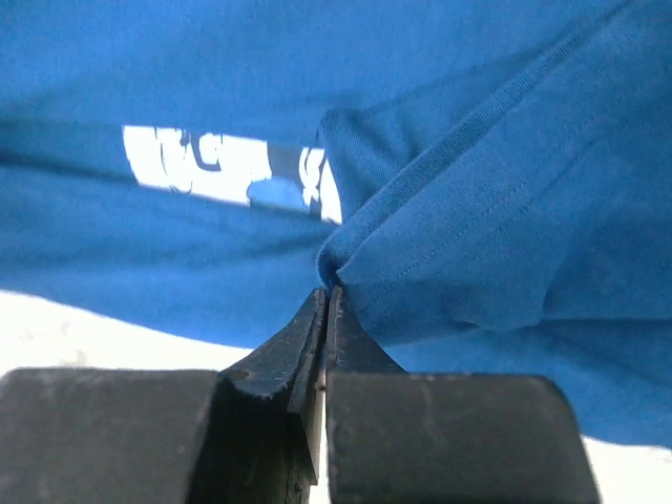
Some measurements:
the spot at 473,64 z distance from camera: 5.2 inches.
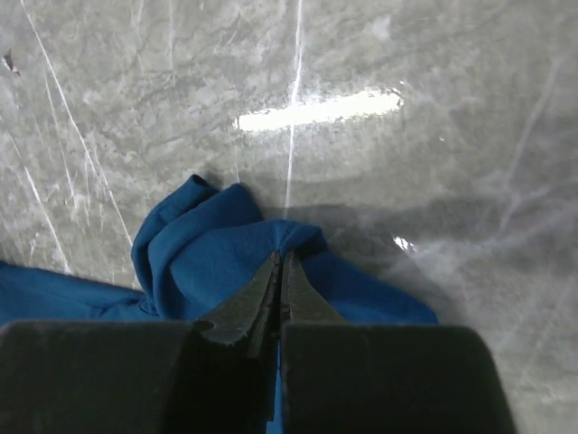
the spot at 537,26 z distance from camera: 4.5 inches.
